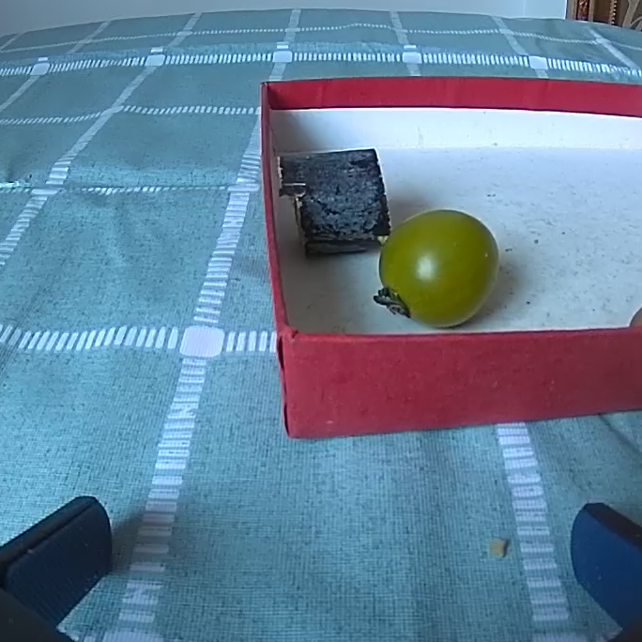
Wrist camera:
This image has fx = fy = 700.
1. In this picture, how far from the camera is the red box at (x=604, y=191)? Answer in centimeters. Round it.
It's 29 cm away.
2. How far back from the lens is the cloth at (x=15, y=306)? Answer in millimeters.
I'd estimate 227 mm.
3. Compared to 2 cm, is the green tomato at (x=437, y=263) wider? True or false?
True.
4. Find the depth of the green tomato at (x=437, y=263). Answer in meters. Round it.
Somewhere near 0.20 m.
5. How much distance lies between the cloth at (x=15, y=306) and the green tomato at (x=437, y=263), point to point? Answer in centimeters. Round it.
They're about 14 cm apart.
